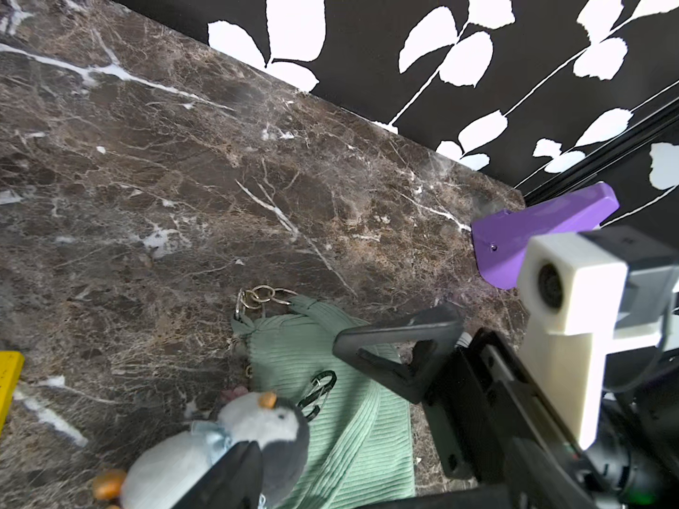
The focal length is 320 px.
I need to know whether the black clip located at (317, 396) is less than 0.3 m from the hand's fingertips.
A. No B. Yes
B. Yes
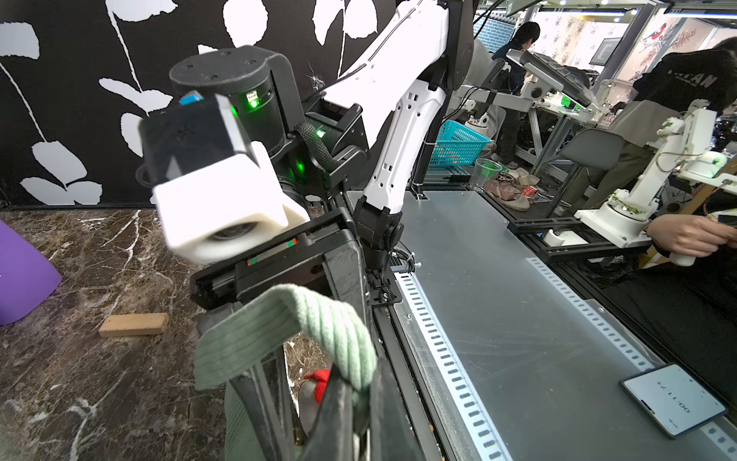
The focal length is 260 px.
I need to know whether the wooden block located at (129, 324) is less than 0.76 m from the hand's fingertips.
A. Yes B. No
A. Yes
